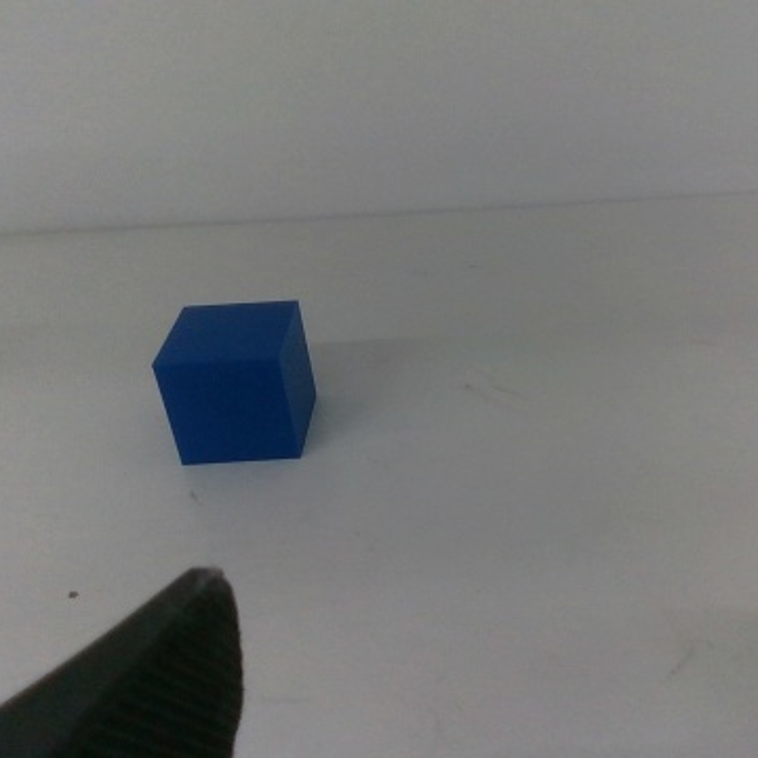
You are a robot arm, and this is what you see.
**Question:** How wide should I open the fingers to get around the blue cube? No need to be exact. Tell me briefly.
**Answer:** Looks like 7 centimeters.

